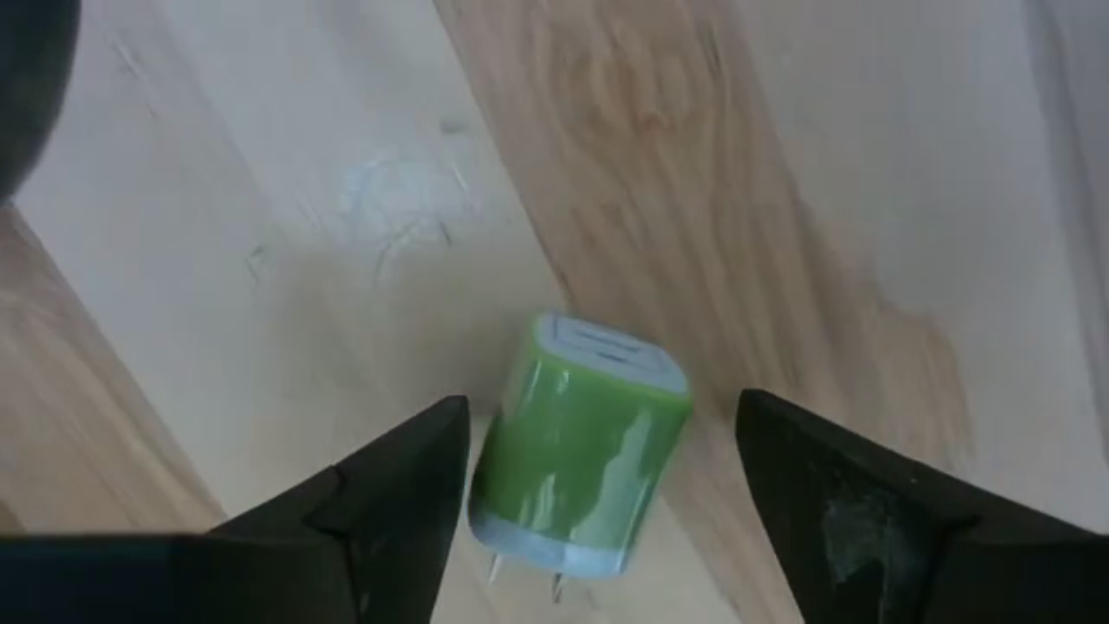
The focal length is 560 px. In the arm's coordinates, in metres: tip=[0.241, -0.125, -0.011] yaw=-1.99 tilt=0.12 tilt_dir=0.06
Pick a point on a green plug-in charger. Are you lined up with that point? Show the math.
Green plug-in charger: at (595, 401)
Going straight down, the gripper lands at: (610, 414)
Gap right in the picture ≈ -0.003 m
Gap up in the picture ≈ 0.013 m
Picture right, in the arm's axes = (cos(yaw), sin(yaw)) = (cos(-1.99), sin(-1.99)) = (-0.407, -0.913)
Picture up, in the arm's axes = (-sin(yaw), cos(yaw)) = (0.913, -0.407)
Move = gap right * picture right + gap up * picture up = -0.003 * (-0.407, -0.913) + 0.013 * (0.913, -0.407) = (0.013, -0.003) m
Target = tip + move = (0.241, -0.125) + (0.013, -0.003) = (0.254, -0.128) m
Distance to move = sqrt(0.013^2 + (-0.003)^2) = 0.013 m
Lined up (within 0.02 m)? 0.013 < 0.02, so yes
